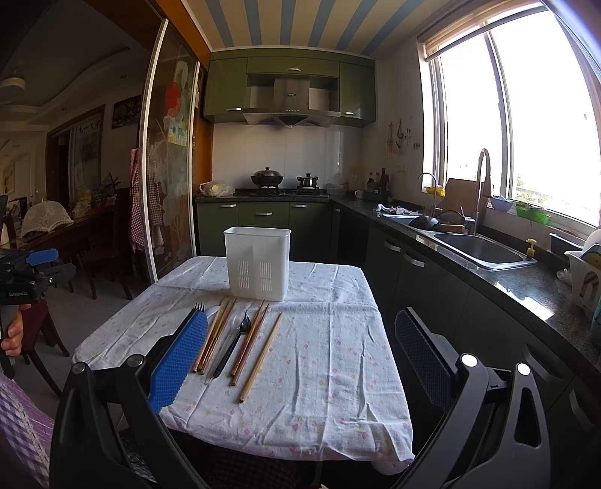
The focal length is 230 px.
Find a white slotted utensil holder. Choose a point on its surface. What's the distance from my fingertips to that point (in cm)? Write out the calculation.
Where the fingertips would meet: pixel (300, 312), depth: about 12.9 cm
White slotted utensil holder: pixel (257, 262), depth: about 50.1 cm
Forward = object depth - fingertip depth = 50.1 - 12.9 = 37.2 cm
Right of the fingertips: about -9.0 cm
Down from the fingertips: about -0.5 cm
Total distance = sqrt(forward^2 + right^2 + down^2) = sqrt(37.2^2 + (-9.0)^2 + (-0.5)^2) = 38.3 cm
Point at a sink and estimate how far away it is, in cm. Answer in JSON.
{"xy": [481, 250], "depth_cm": 83.5}
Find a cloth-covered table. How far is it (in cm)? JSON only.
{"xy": [338, 357], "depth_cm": 35.5}
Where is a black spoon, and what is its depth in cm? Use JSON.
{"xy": [235, 344], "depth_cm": 37.4}
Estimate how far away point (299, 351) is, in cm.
36.9
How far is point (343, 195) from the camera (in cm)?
248.9
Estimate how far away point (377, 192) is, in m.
2.01
